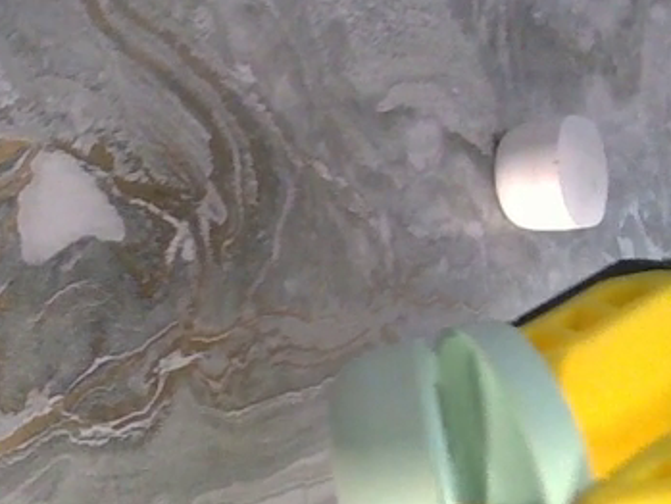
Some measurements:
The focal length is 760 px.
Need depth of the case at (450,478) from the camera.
4.5 inches

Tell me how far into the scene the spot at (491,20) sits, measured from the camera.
11.1 inches

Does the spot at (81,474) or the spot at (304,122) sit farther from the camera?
the spot at (304,122)

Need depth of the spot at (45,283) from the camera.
4.7 inches

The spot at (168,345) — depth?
5.5 inches

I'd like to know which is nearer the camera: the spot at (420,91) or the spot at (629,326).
the spot at (629,326)

